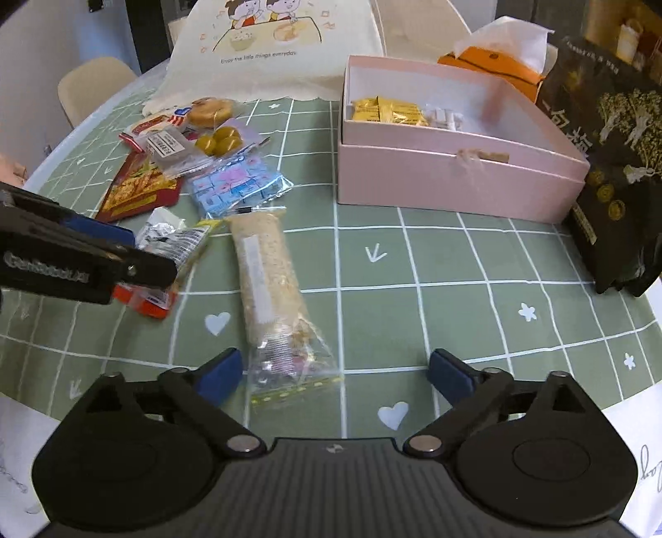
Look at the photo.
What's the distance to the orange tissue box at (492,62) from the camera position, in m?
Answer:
0.286 m
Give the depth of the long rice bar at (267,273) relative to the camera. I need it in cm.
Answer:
16.2 cm
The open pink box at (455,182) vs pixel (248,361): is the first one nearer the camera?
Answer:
No
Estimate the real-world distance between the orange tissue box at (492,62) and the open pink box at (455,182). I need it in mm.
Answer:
260 mm
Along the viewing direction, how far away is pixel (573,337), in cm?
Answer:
15.5 cm
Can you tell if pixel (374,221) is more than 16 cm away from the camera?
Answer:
Yes
